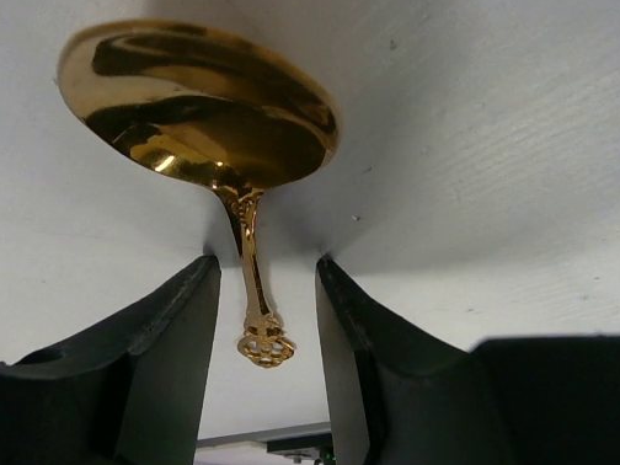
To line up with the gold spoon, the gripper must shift left.
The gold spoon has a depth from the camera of 82 mm.
